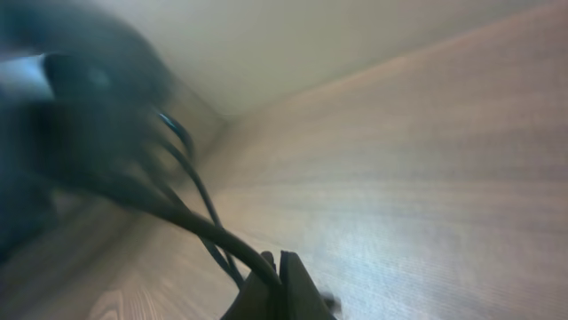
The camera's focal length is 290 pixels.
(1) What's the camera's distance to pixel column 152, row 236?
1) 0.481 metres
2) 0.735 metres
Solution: 2
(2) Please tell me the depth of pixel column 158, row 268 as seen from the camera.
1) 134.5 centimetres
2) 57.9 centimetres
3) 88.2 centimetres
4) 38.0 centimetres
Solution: 2
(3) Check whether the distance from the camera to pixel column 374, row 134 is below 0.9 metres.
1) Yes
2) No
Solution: 1
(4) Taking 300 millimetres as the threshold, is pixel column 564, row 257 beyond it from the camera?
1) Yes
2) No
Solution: 2
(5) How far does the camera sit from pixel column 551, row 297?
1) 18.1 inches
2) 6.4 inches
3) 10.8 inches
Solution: 2
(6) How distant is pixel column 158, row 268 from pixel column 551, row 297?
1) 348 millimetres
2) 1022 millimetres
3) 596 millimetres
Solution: 3
